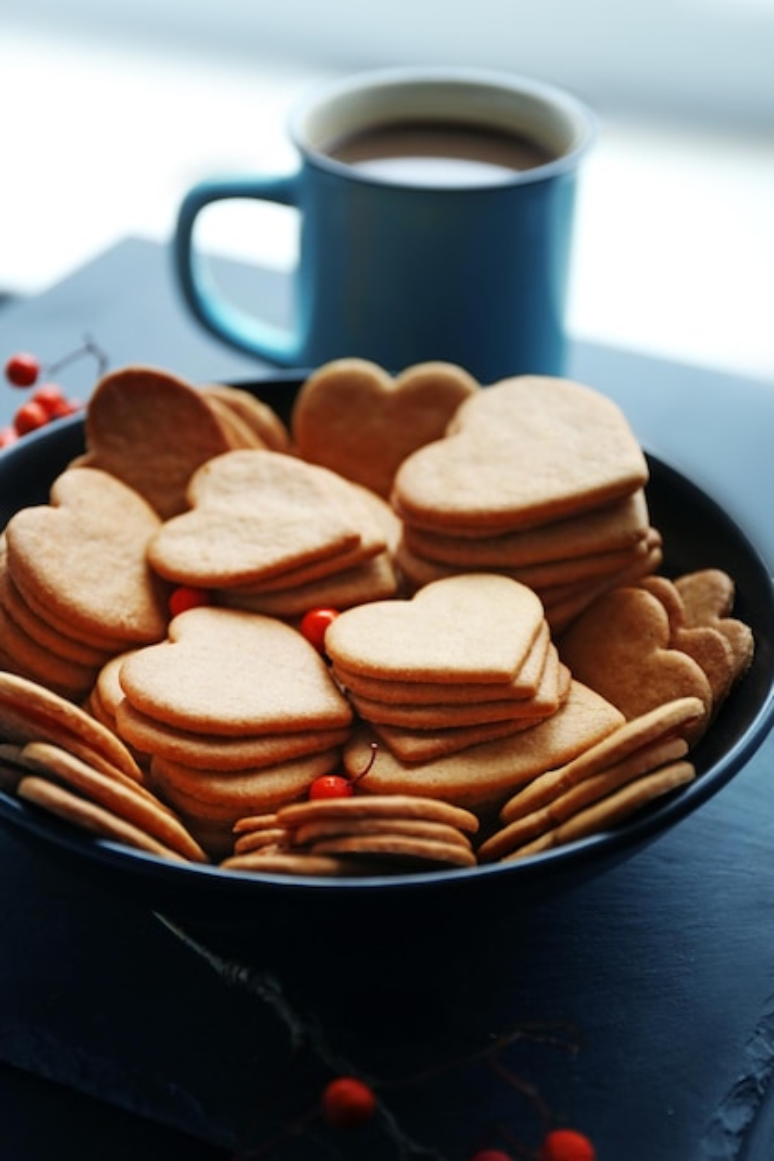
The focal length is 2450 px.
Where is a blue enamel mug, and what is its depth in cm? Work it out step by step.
Location: (416, 225)
Opposite edges: (186, 299), (587, 151)
Size in pixels = √((587 - 186)² + (299 - 151)²) = 427 px
Physical size ≈ 12.1 cm
Distance = focal length × physical size / size in pixels = 2450 × 12.1 / 427 = 69.4 cm
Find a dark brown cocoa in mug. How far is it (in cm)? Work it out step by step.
Location: (438, 153)
Opposite edges: (323, 151), (555, 156)
Size in pixels = √((555 - 323)² + (156 - 151)²) = 232 px
Physical size ≈ 6.7 cm
Distance = focal length × physical size / size in pixels = 2450 × 6.7 / 232 = 70.8 cm
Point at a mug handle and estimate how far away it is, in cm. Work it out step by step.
Location: (203, 284)
Opposite edges: (216, 178), (247, 353)
Size in pixels = √((247 - 216)² + (353 - 178)²) = 178 px
Physical size ≈ 5.2 cm
Distance = focal length × physical size / size in pixels = 2450 × 5.2 / 178 = 71.6 cm
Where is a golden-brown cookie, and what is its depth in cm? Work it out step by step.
Location: (375, 416)
Opposite edges: (294, 436), (477, 386)
Size in pixels = √((477 - 294)² + (436 - 386)²) = 190 px
Physical size ≈ 4.8 cm
Distance = focal length × physical size / size in pixels = 2450 × 4.8 / 190 = 61.9 cm
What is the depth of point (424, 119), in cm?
71.8
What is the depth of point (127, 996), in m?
0.531
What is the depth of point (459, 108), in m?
0.716
